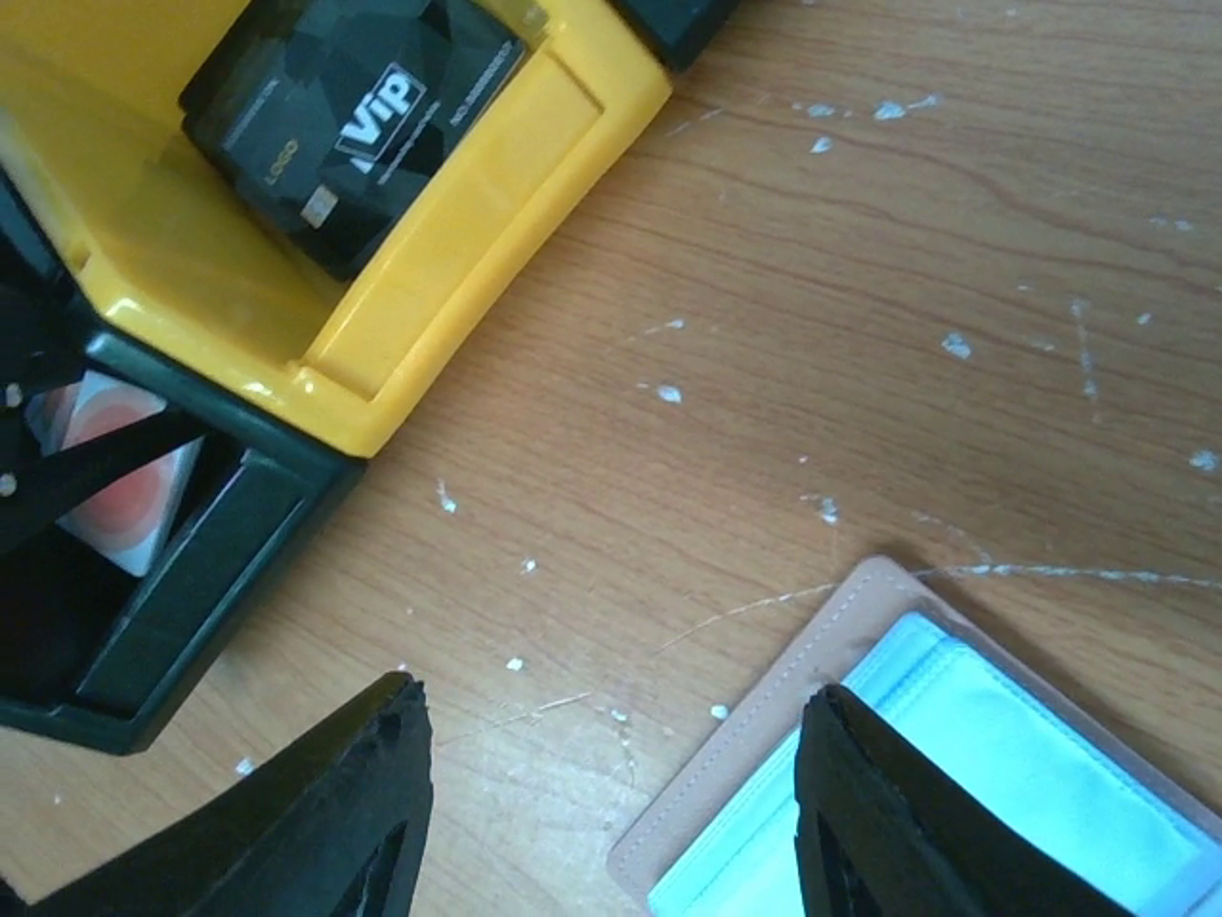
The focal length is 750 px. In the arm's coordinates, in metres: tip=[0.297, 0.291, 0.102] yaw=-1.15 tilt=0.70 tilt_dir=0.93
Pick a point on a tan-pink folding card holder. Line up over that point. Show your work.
Tan-pink folding card holder: pixel (881, 591)
Where the gripper would land: (771, 630)
Gap right in the picture ≈ 0.026 m
Gap up in the picture ≈ 0.010 m
Picture right, in the arm's axes = (cos(yaw), sin(yaw)) = (cos(-1.15), sin(-1.15)) = (0.408, -0.913)
Picture up, in the arm's axes = (-sin(yaw), cos(yaw)) = (0.913, 0.408)
Move = gap right × picture right + gap up × picture up = 0.026 × (0.408, -0.913) + 0.010 × (0.913, 0.408) = (0.020, -0.020) m
Goal = tip + move = (0.297, 0.291) + (0.020, -0.020) = (0.317, 0.271) m
Length of the move = √(0.020² + (-0.020)²) = 0.028 m
Lined up already (within 0.02 m)? 0.028 ≥ 0.02, so no
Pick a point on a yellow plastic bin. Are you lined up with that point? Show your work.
Yellow plastic bin: pixel (172, 258)
Where the gripper would land: (771, 630)
Gap right in the picture ≈ -0.127 m
Gap up in the picture ≈ 0.091 m
Picture right, in the arm's axes = (cos(yaw), sin(yaw)) = (cos(-1.15), sin(-1.15)) = (0.408, -0.913)
Picture up, in the arm's axes = (-sin(yaw), cos(yaw)) = (0.913, 0.408)
Move = gap right × picture right + gap up × picture up = -0.127 × (0.408, -0.913) + 0.091 × (0.913, 0.408) = (0.031, 0.153) m
Goal = tip + move = (0.297, 0.291) + (0.031, 0.153) = (0.328, 0.444) m
Length of the move = √(0.031² + 0.153²) = 0.156 m
Lined up (within 0.02 m)? 0.156 ≥ 0.02, so no
